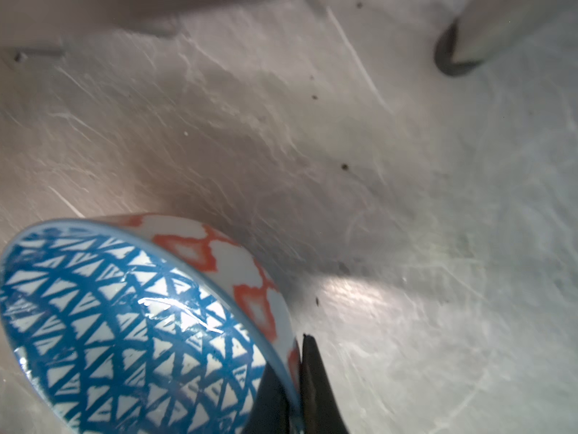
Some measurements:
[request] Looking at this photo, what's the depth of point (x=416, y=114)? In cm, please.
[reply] 9.1
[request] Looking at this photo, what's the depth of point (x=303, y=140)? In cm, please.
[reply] 10.4
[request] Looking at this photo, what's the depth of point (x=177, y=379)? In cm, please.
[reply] 13.1
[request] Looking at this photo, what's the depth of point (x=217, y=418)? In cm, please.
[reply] 12.1
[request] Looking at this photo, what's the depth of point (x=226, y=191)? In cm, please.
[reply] 12.1
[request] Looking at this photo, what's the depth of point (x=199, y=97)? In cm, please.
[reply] 11.1
